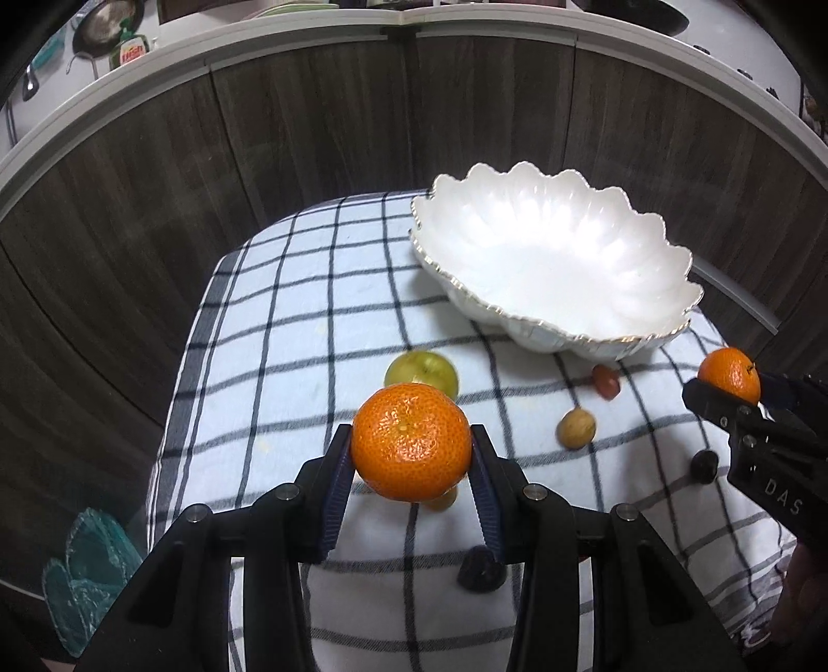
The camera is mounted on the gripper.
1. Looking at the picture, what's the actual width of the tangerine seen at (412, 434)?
~4.0 cm
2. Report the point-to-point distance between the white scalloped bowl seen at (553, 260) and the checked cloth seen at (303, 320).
~26.1 cm
